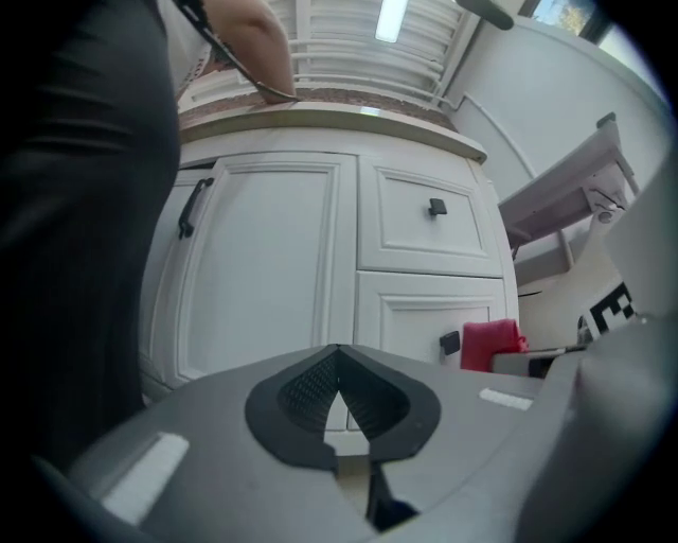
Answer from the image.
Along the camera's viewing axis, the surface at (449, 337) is 18.3 cm out.
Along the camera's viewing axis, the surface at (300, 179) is 24.4 cm out.
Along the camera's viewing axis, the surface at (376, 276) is 20.7 cm out.
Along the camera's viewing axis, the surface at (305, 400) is 7.0 cm out.
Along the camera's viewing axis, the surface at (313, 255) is 21.3 cm out.
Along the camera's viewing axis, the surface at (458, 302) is 20.6 cm out.
